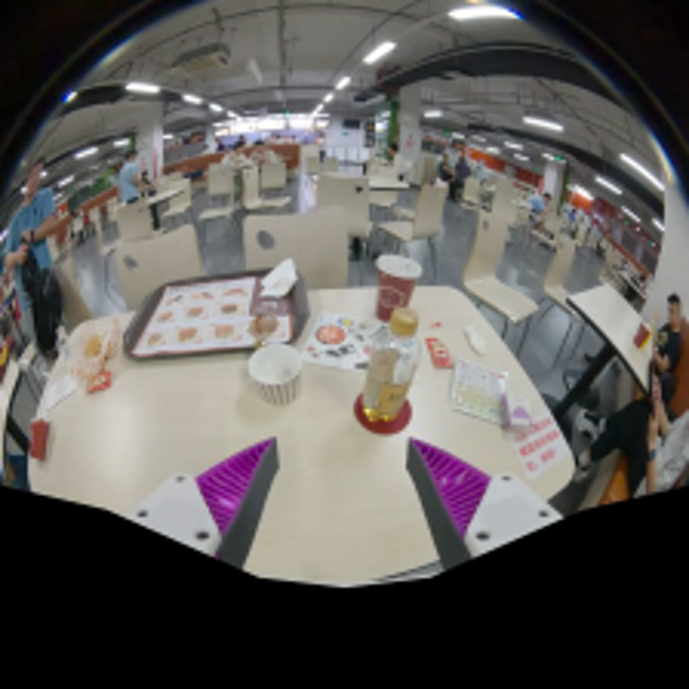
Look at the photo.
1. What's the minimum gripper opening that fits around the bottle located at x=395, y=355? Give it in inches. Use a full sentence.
The breadth of the bottle located at x=395, y=355 is about 2.1 in.
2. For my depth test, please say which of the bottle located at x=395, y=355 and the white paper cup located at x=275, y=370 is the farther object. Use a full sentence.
Between the bottle located at x=395, y=355 and the white paper cup located at x=275, y=370, the one lying at greater depth is the white paper cup.
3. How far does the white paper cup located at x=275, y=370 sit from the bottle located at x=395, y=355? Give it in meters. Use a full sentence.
distance from the bottle located at x=395, y=355 to the white paper cup located at x=275, y=370 is roughly 0.198 m
